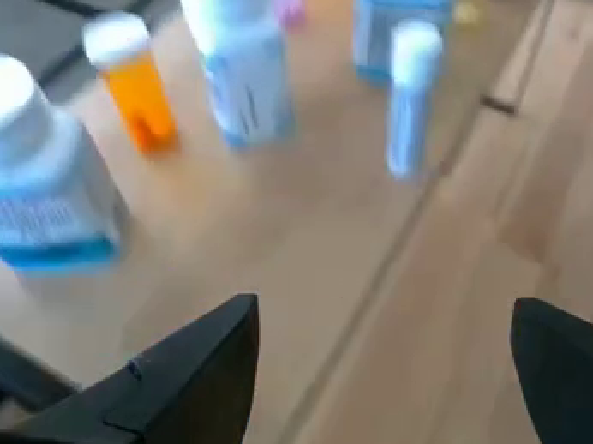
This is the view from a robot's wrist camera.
Prompt: Tell me the sideways offset of the blue label located at [35, 220] relative to the end effector. No need to be exact.
Response: left 124 millimeters

Prompt: I need the distance from the fingertips to the orange vial located at [134, 84]. No need to be exact.
Response: 189 millimeters

Prompt: Give the along-axis distance from the fingertip plane to the blue label located at [35, 220]. No need to be exact.
Response: 93 millimeters

